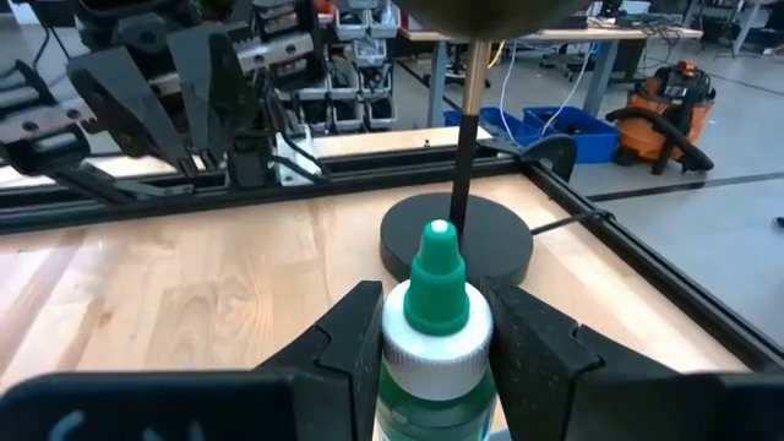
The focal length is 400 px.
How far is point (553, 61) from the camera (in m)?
4.305
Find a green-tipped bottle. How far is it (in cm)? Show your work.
Location: (436, 387)
Edge pixels: (382, 330), (491, 330)
Apparent size = 491 − 382 = 109 px
Real size ≈ 2.4 cm
Depth = focal length × real size ÷ apparent size = 400 × 2.4 ÷ 109 = 8.8 cm
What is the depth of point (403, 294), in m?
0.092
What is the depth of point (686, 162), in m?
2.393
